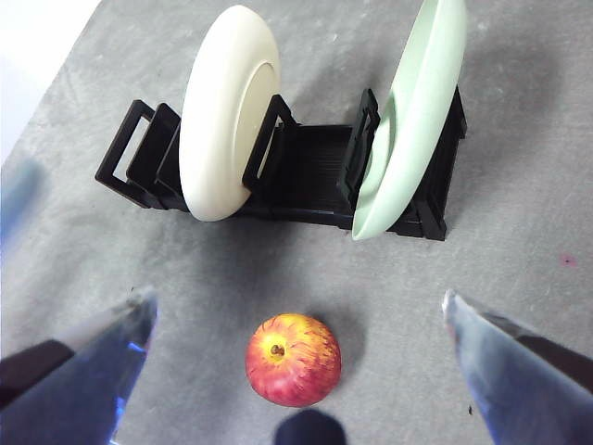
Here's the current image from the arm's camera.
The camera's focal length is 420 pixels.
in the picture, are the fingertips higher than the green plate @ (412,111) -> No.
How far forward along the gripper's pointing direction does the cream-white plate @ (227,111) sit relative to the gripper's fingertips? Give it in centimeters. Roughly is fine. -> 22cm.
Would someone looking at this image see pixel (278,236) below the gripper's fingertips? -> No.
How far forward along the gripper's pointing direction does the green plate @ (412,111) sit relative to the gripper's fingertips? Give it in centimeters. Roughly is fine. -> 12cm.
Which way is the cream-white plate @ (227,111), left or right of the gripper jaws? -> Left.
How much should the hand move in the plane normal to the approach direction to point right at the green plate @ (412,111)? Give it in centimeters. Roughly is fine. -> Right by 6cm / up by 5cm.
